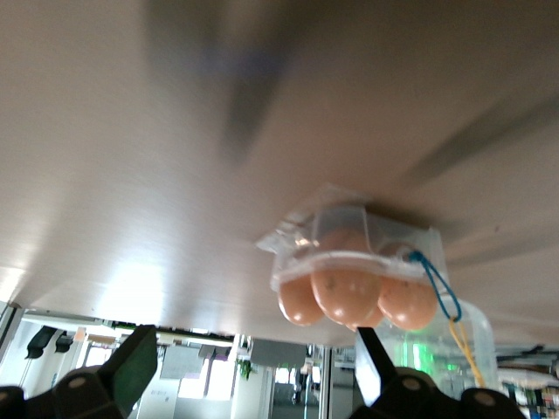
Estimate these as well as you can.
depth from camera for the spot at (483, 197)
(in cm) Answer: About 17.7 centimeters
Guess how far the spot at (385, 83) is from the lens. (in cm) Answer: About 11.5 centimeters
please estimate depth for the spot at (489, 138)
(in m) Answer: About 0.135 meters
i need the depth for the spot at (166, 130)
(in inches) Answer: About 6.0 inches
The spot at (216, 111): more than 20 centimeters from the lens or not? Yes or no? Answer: No
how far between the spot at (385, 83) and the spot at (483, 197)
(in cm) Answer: About 10.1 centimeters
